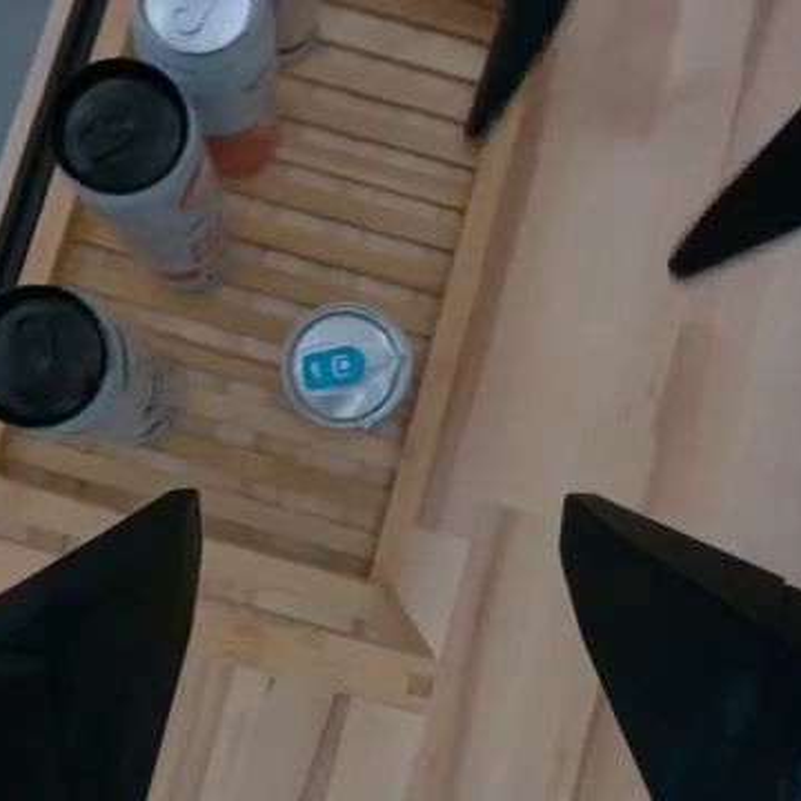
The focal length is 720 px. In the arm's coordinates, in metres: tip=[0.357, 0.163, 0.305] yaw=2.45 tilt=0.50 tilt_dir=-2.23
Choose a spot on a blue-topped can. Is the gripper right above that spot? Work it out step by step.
Blue-topped can: at (348, 366)
Where the gripper would land: (365, 522)
Offset right in the picture ≈ -0.008 m
Offset up in the picture ≈ 0.062 m
Picture right, in the arm's axes = (cos(yaw), sin(yaw)) = (cos(2.45), sin(2.45)) = (-0.770, 0.638)
Picture up, in the arm's axes = (-sin(yaw), cos(yaw)) = (-0.638, -0.770)
Move = offset right × picture right + offset up × picture up = -0.008 × (-0.770, 0.638) + 0.062 × (-0.638, -0.770) = (-0.033, -0.053) m
Target = tip + move = (0.357, 0.163) + (-0.033, -0.053) = (0.324, 0.110) m
Distance to move = √((-0.033)² + (-0.053)²) = 0.062 m
Lined up (within 0.02 m)? 0.062 ≥ 0.02, so no
